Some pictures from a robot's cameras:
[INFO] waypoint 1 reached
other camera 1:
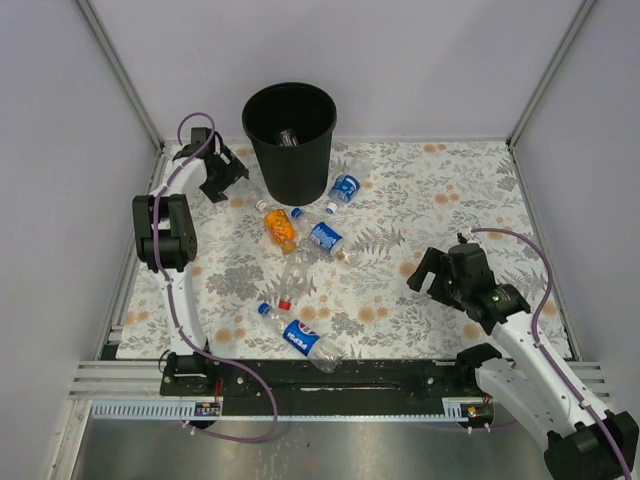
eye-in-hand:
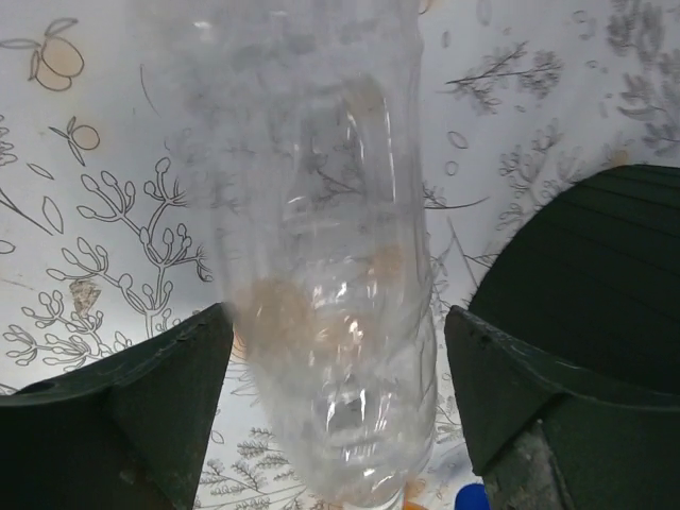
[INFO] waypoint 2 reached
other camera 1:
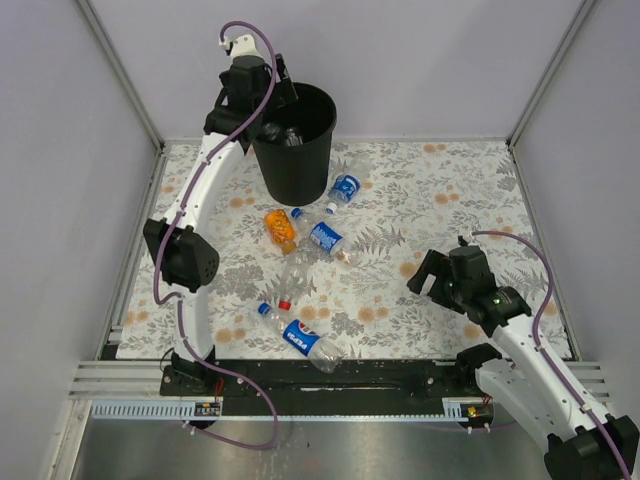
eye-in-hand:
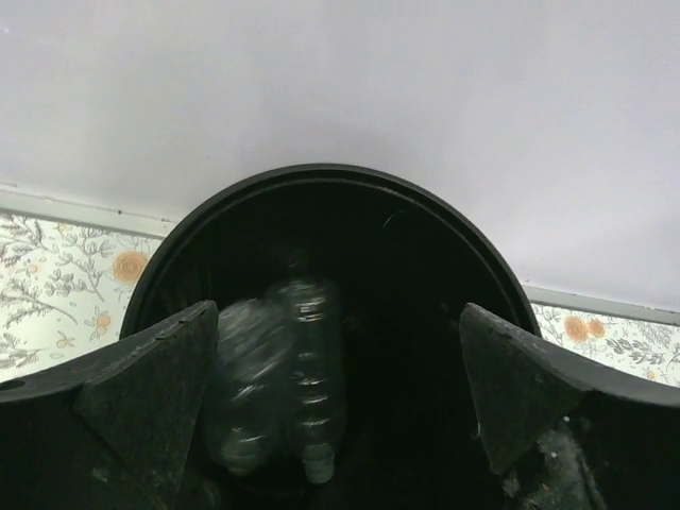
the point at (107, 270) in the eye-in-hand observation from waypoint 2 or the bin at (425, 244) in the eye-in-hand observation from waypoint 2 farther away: the point at (107, 270) in the eye-in-hand observation from waypoint 2
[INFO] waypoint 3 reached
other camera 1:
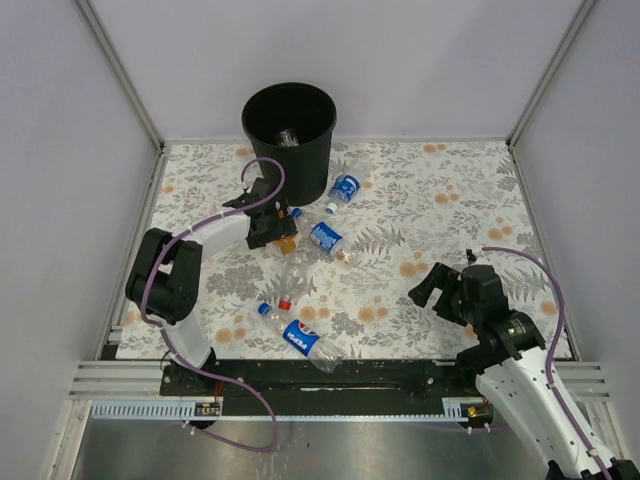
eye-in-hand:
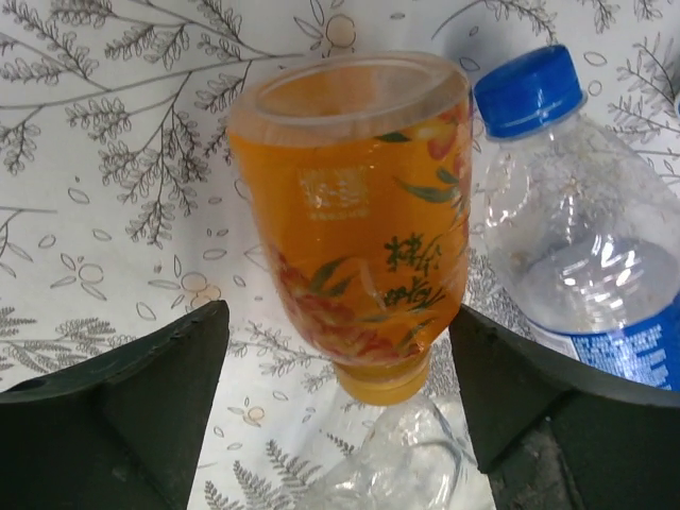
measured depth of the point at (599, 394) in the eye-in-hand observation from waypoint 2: 69 millimetres
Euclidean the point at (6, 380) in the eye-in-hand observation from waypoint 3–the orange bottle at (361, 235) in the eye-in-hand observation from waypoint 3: 161 millimetres
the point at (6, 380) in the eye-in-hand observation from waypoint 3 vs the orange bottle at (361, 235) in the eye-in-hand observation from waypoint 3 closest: the orange bottle at (361, 235) in the eye-in-hand observation from waypoint 3
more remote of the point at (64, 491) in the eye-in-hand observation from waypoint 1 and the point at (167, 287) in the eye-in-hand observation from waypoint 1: the point at (167, 287) in the eye-in-hand observation from waypoint 1
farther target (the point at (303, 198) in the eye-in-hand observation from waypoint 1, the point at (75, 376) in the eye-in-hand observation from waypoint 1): the point at (303, 198) in the eye-in-hand observation from waypoint 1
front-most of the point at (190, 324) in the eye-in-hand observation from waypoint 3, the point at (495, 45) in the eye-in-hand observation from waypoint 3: the point at (190, 324) in the eye-in-hand observation from waypoint 3
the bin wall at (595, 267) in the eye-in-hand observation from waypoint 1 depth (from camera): 163 millimetres
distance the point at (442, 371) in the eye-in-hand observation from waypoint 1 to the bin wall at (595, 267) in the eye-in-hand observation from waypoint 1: 96 millimetres
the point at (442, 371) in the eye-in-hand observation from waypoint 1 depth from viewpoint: 225 millimetres
